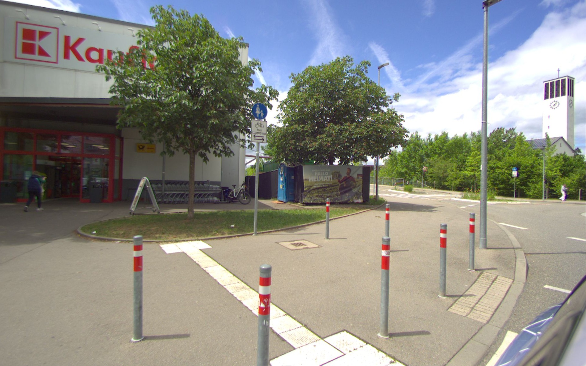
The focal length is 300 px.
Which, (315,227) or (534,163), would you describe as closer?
(315,227)

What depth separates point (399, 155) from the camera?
165 feet

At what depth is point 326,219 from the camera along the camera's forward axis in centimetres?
977

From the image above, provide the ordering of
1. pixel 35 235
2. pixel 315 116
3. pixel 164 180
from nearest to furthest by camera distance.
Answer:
1. pixel 35 235
2. pixel 315 116
3. pixel 164 180

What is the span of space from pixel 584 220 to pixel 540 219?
1.52 metres

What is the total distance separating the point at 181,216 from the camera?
10.7 m

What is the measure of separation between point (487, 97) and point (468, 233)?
11.0 ft

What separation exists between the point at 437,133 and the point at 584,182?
20974 mm

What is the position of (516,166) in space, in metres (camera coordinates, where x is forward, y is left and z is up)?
(32.69, -24.52, 1.31)

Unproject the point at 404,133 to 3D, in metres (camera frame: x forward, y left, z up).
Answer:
(13.57, -5.17, 1.98)

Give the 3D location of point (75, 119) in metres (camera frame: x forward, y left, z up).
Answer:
(16.50, 11.62, 3.15)

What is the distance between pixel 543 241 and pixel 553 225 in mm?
4073

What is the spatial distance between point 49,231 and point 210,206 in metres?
7.33

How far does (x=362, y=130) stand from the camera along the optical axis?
13.4 m

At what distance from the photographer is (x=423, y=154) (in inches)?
1865

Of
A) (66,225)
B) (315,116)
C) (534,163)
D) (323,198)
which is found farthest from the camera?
(534,163)

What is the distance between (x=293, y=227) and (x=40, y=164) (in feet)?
55.5

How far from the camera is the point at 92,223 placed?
9112 mm

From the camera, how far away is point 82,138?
15891 millimetres

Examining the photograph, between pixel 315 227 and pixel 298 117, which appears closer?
pixel 315 227

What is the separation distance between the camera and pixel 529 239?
7817 mm

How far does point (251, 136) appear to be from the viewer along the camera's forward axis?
7.52 meters
